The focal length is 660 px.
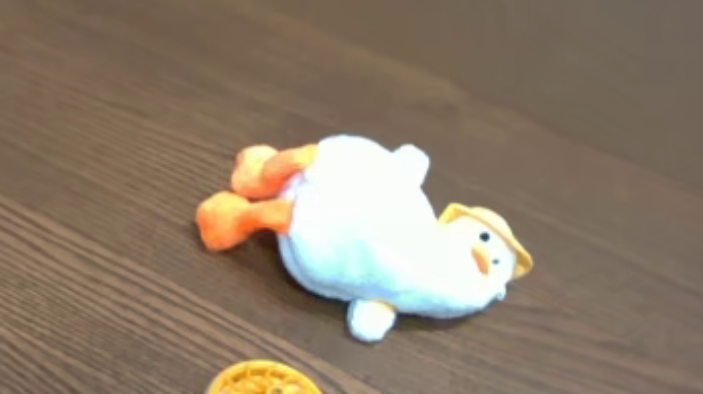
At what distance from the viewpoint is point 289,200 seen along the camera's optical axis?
0.319m

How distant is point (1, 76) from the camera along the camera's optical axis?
402 millimetres

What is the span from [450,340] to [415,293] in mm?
42

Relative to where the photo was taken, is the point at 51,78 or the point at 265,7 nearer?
the point at 51,78

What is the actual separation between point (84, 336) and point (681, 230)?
0.452 meters

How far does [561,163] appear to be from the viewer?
56.5cm

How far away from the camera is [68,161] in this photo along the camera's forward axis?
0.358m

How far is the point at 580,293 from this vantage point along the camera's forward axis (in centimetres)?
42.5

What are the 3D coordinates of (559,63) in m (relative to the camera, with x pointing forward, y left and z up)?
(0.587, -0.169, 0.109)

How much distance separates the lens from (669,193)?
58.4cm

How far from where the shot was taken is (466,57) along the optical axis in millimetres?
604

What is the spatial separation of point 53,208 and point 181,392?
127mm

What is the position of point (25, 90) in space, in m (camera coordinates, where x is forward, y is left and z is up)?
(0.398, 0.206, 0.068)

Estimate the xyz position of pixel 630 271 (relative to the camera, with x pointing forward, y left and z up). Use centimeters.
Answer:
(46.7, -18.4, -5.1)

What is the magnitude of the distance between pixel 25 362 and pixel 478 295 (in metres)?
0.219

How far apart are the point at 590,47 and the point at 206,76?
31.2cm

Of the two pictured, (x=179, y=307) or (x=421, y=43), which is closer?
(x=179, y=307)

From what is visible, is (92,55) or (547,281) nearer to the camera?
(547,281)

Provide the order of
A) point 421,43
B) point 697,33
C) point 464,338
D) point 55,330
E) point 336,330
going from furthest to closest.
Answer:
point 421,43 > point 697,33 > point 464,338 > point 336,330 > point 55,330

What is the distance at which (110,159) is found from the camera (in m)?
0.373

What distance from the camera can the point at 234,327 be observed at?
12.02 inches

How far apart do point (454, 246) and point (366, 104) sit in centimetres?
22.1

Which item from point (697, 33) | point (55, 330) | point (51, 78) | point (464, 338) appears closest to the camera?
point (55, 330)
